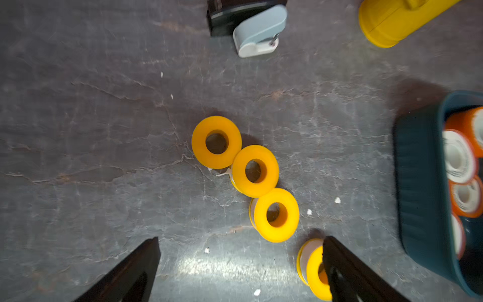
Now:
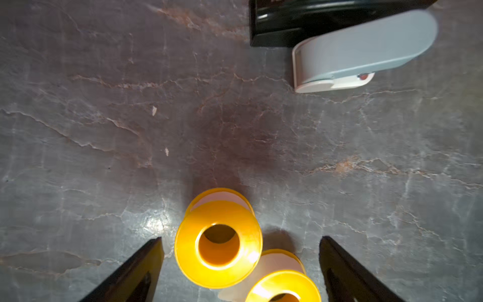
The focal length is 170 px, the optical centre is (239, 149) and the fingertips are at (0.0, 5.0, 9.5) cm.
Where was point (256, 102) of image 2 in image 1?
[219, 65]
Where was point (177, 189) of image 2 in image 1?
[181, 117]
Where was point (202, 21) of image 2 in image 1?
[183, 27]
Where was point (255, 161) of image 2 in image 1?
[225, 97]
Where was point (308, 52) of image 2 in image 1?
[238, 31]
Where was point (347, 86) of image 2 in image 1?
[266, 50]
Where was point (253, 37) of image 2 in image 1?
[211, 31]
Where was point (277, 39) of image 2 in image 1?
[223, 31]
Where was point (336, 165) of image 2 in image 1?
[272, 94]
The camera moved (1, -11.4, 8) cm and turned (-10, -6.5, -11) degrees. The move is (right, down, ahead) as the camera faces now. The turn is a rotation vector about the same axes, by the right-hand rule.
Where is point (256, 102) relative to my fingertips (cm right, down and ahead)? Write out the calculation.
In image 1: (219, 65)
Lens distortion: small
Corrected for the turn = (219, 65) rotated by (10, 6.5, 11) degrees = (258, 24)
Disparity in y = 24 - 102 = -78 px
Pixels from centre = 24 - 149 = -125 px
Depth = (focal length * move down - pixels from centre * move ahead) / disparity = (170 * (-11.4) - (-125) * 8) / (-78) = (-1938 - (-1000)) / (-78) = -938 / (-78) = 12.0 cm
Right of the camera ≈ 1.2 cm
Down from the camera ≈ -3.1 cm
From the fingertips = (right, down, depth) - fingertips = (1.2, -3.1, 12.0) - (0.0, 5.0, 9.5) = (1.2, -8.1, 2.5) cm
Between the fingers? no
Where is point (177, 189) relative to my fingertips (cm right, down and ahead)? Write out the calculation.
In image 1: (181, 117)
Lens distortion: small
Corrected for the turn = (181, 117) rotated by (10, 6.5, 11) degrees = (209, 77)
Disparity in y = 77 - 189 = -112 px
Pixels from centre = 77 - 149 = -72 px
Depth = (focal length * move down - pixels from centre * move ahead) / disparity = (170 * (-11.4) - (-72) * 8) / (-112) = (-1938 - (-576)) / (-112) = -1362 / (-112) = 12.2 cm
Right of the camera ≈ -4.4 cm
Down from the camera ≈ 2.6 cm
From the fingertips = (right, down, depth) - fingertips = (-4.4, 2.6, 12.2) - (0.0, 5.0, 9.5) = (-4.4, -2.4, 2.7) cm
Between the fingers? no
